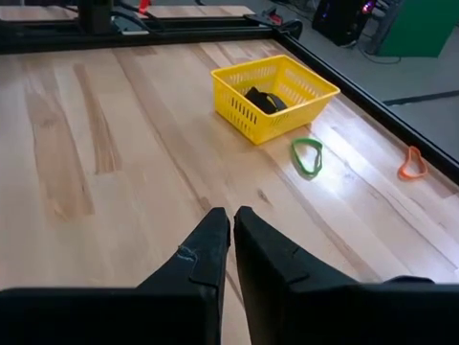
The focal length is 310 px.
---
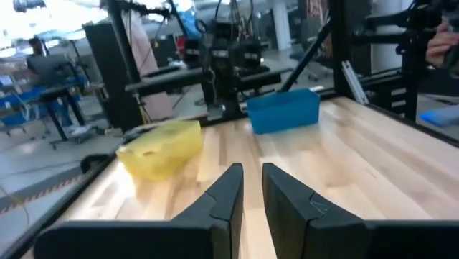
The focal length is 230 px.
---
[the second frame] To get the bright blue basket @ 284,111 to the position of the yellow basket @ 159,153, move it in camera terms 29 cm to the left, 10 cm down and 9 cm back.
